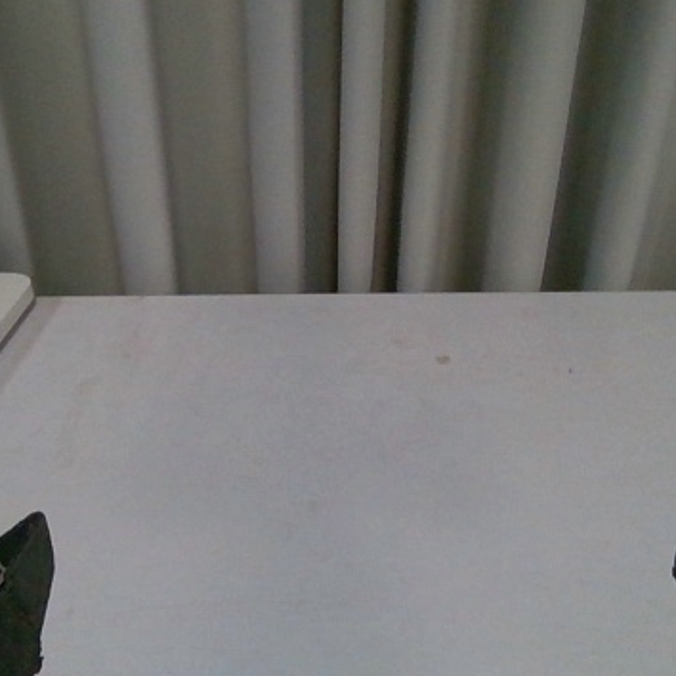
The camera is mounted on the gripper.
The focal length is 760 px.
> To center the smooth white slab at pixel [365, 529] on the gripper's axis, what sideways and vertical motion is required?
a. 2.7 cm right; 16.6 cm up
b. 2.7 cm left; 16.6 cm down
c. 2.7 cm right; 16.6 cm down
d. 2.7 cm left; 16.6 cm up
c
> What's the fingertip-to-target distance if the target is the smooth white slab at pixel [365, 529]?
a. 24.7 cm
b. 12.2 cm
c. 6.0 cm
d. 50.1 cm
a
